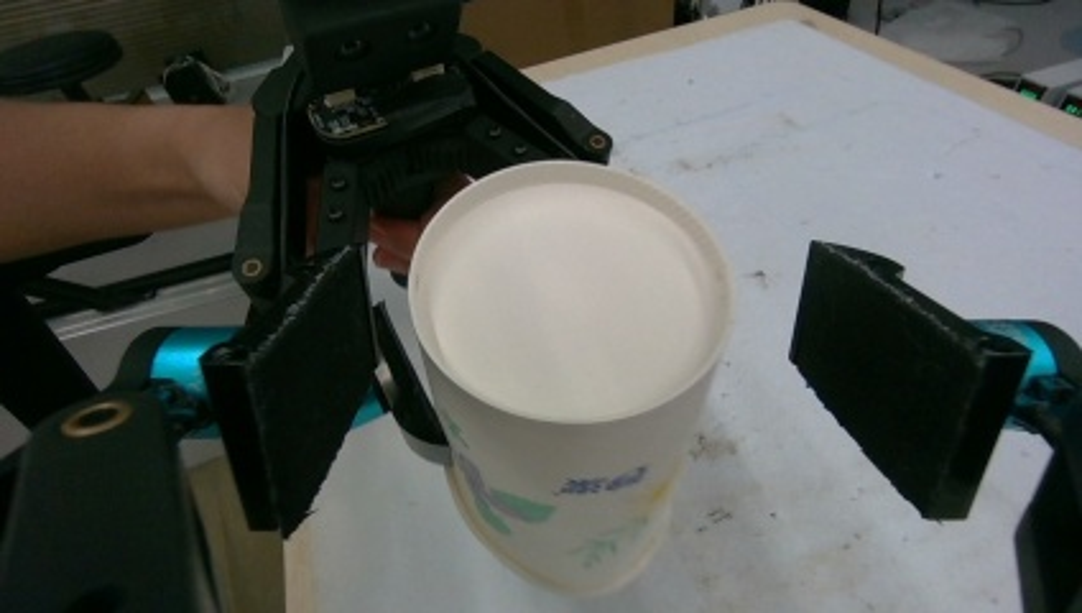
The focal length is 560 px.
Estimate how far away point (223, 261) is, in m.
1.429
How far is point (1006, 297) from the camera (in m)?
0.281
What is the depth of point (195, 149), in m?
0.260
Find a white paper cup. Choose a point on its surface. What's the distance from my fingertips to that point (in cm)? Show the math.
Where the fingertips would meet: pixel (584, 338), depth ≈ 11.2 cm
White paper cup: pixel (572, 300), depth ≈ 9.1 cm
Forward = object depth - fingertip depth = 9.1 - 11.2 = -2.1 cm
Right of the fingertips ≈ -0.4 cm
Down from the fingertips ≈ -0.7 cm
Distance = sqrt(forward^2 + right^2 + down^2) = sqrt((-2.1)^2 + (-0.4)^2 + (-0.7)^2) = 2.2 cm
